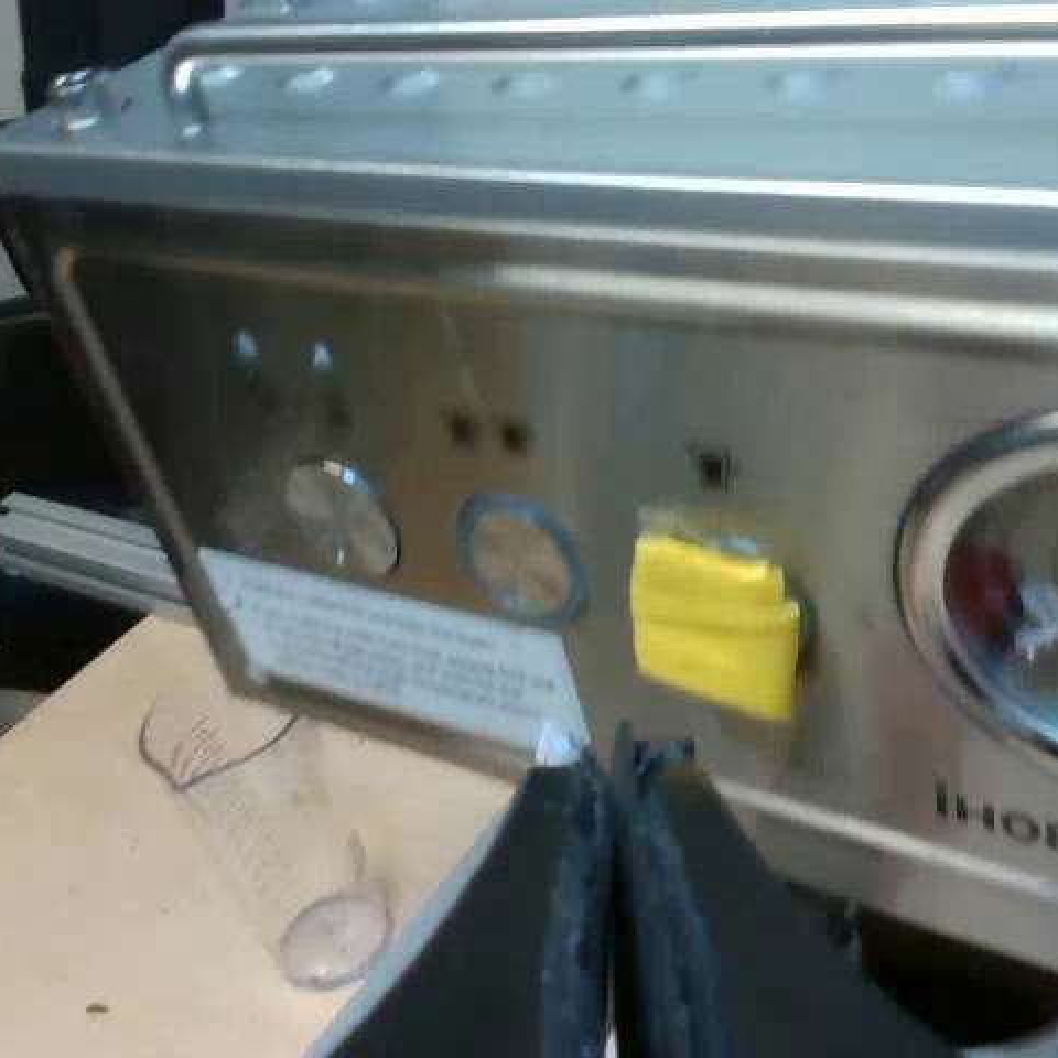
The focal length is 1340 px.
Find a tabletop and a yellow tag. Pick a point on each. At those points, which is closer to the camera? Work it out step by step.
Tabletop: pixel (9, 884), depth ≈ 54.4 cm
Yellow tag: pixel (713, 620), depth ≈ 15.9 cm
Comparison: 15.9 < 54.4
Closer: yellow tag
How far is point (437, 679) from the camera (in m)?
0.200
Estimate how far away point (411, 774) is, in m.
0.538
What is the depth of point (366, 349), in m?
0.167
